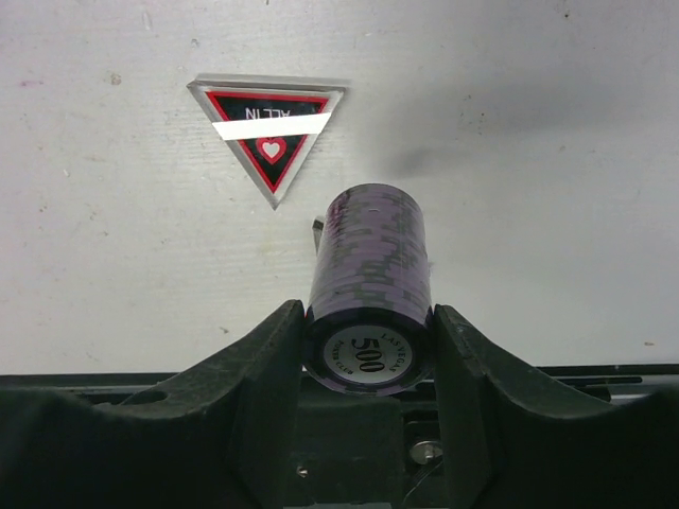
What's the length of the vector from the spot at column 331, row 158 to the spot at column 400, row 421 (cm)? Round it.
Approx. 21 cm.
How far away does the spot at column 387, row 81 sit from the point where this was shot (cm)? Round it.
Approx. 21 cm.
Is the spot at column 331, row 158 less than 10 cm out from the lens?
No.
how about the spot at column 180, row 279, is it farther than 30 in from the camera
No.
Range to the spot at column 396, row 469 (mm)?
Approx. 369 mm.
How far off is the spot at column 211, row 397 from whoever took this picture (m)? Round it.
Approx. 0.07 m.
